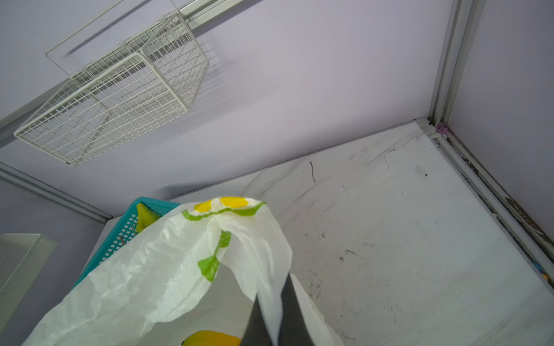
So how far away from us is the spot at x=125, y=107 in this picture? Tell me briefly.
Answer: Depth: 0.420 m.
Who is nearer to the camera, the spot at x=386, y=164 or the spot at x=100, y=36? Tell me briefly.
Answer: The spot at x=100, y=36 is closest.
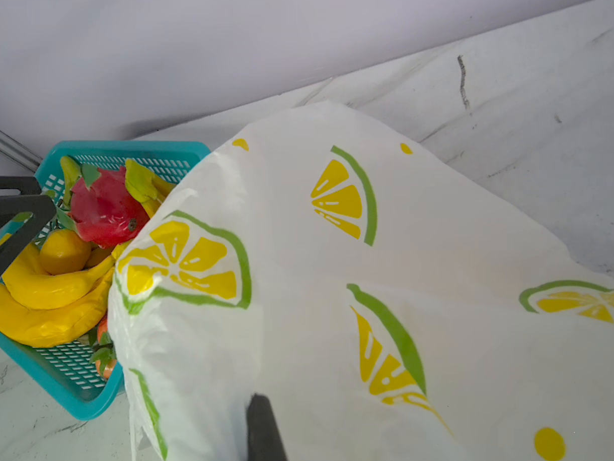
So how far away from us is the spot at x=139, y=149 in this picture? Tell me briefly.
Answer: Depth: 0.376 m.
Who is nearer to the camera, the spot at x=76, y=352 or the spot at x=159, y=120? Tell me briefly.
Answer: The spot at x=76, y=352 is closest.
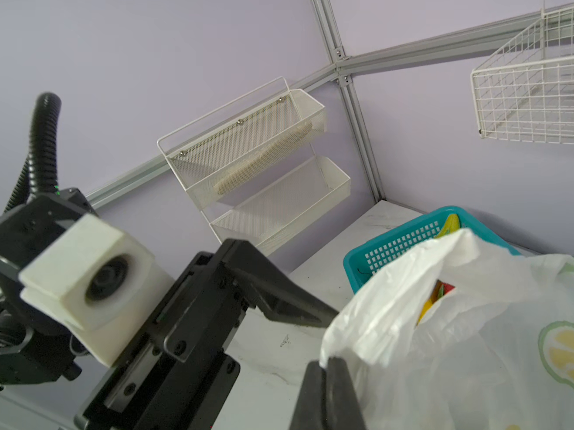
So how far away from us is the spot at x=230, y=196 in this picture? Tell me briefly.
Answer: Depth: 0.736 m.
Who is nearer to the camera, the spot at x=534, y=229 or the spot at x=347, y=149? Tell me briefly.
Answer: The spot at x=534, y=229 is closest.
